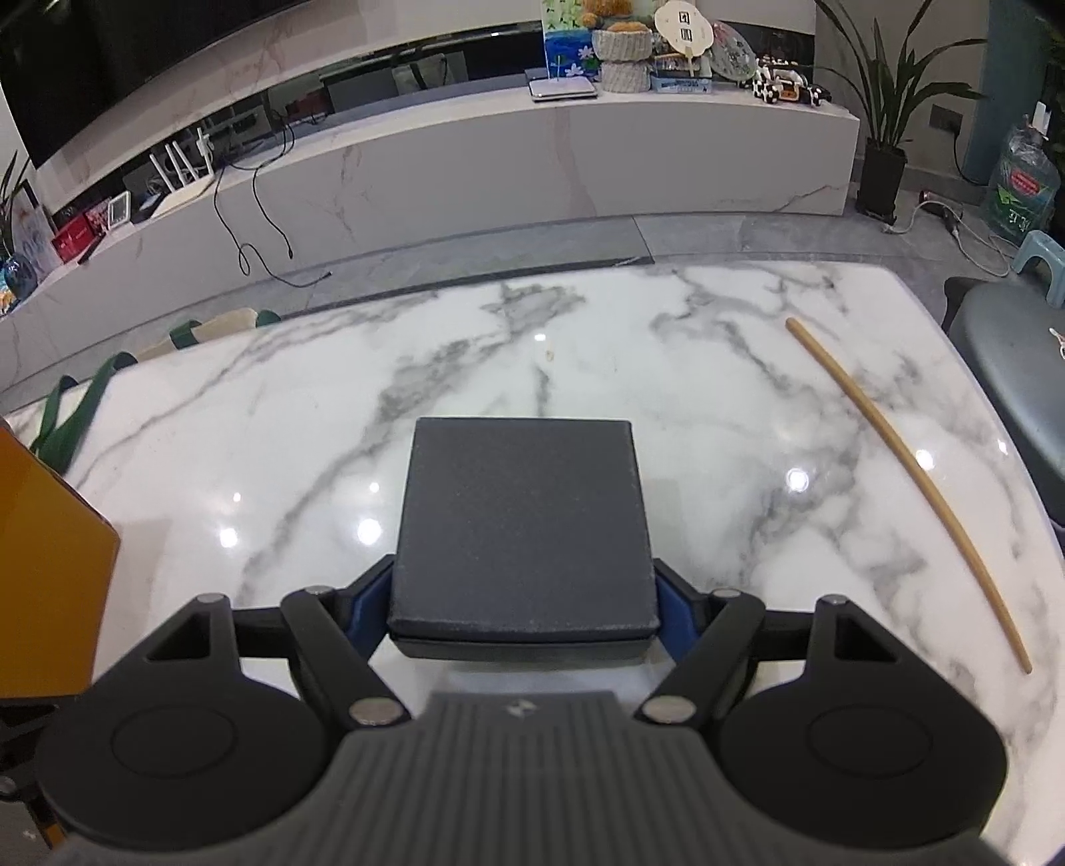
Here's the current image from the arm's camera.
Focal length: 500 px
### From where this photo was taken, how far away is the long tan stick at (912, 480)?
18.2 cm

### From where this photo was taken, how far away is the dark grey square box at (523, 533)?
12.4 cm

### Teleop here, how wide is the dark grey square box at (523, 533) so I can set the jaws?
6.4 cm

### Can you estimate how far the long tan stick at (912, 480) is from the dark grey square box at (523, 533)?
19.3 cm

